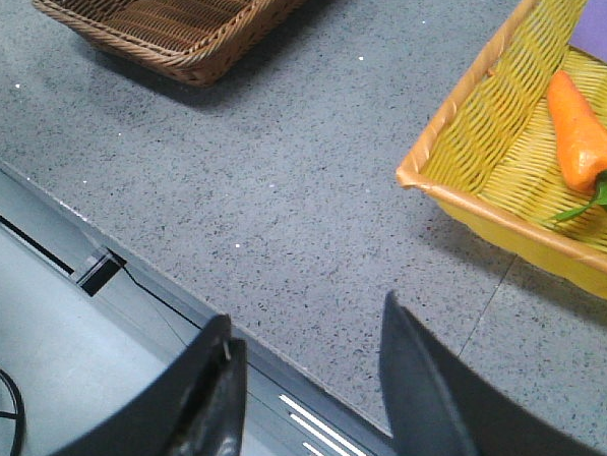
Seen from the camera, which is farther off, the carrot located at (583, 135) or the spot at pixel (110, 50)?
spot at pixel (110, 50)
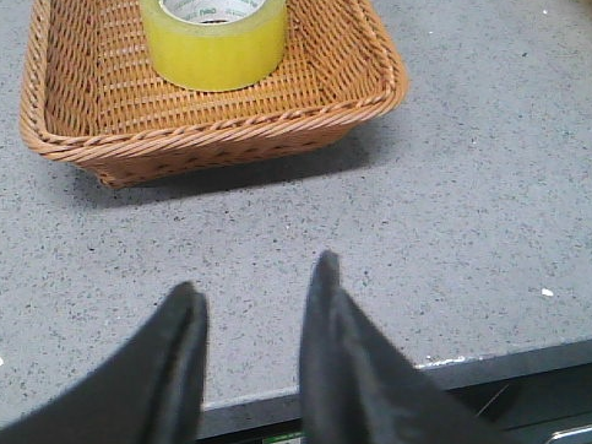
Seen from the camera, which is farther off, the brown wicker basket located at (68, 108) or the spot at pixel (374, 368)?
brown wicker basket located at (68, 108)
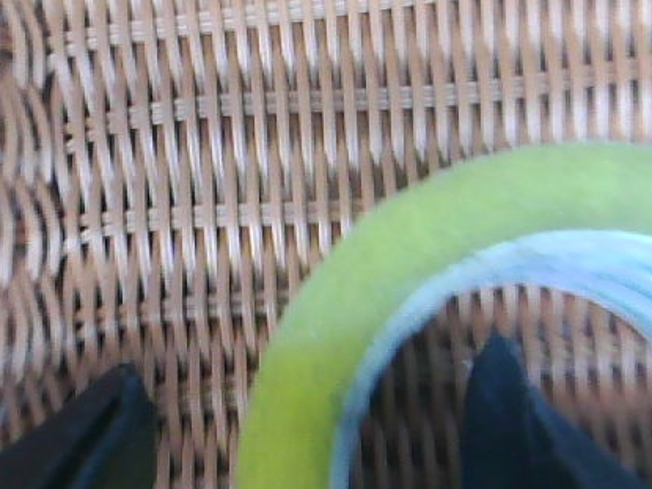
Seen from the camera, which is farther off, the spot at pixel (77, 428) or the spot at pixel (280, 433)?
spot at pixel (280, 433)
